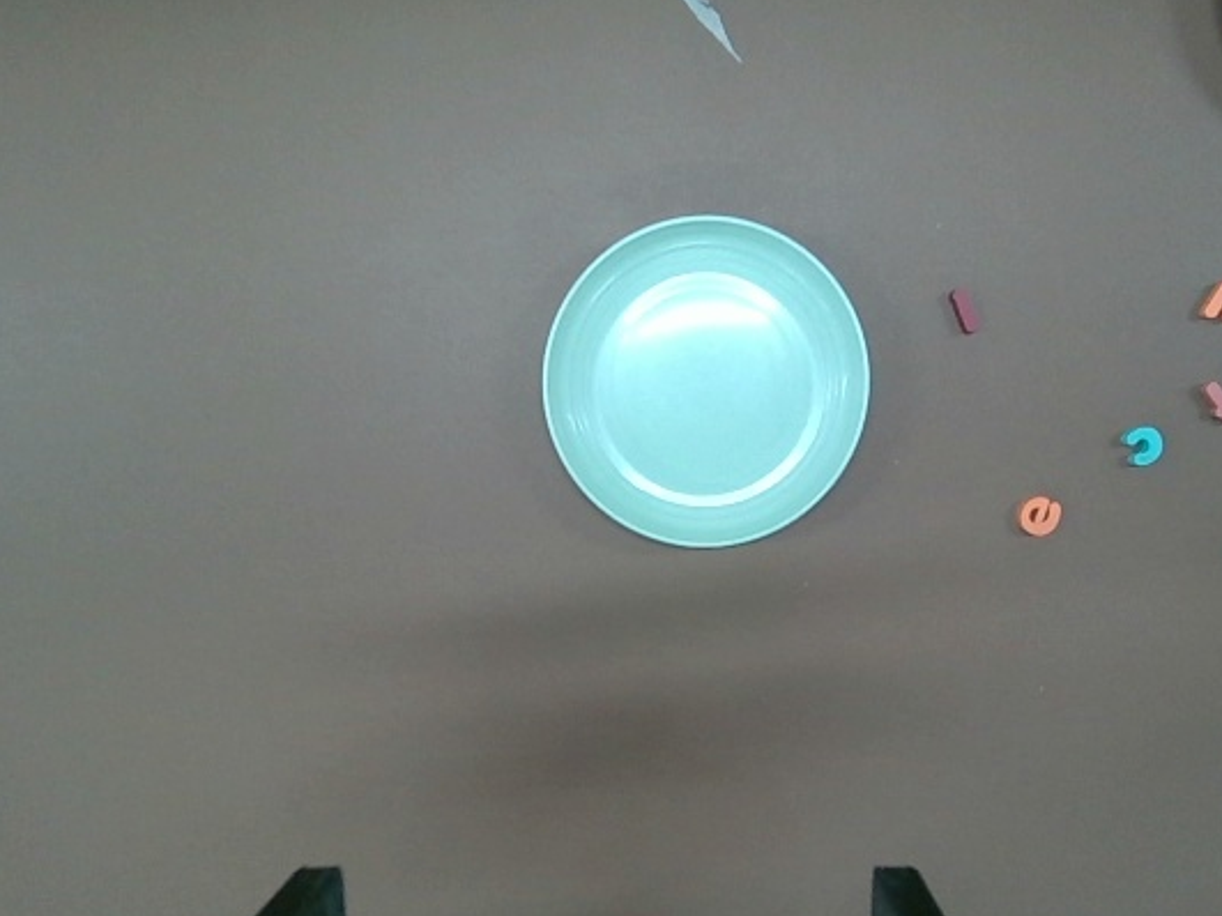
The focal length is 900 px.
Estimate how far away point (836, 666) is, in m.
0.59
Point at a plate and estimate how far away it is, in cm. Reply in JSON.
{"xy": [709, 360], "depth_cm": 55.4}
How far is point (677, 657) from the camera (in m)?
0.59
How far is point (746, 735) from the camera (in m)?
0.60
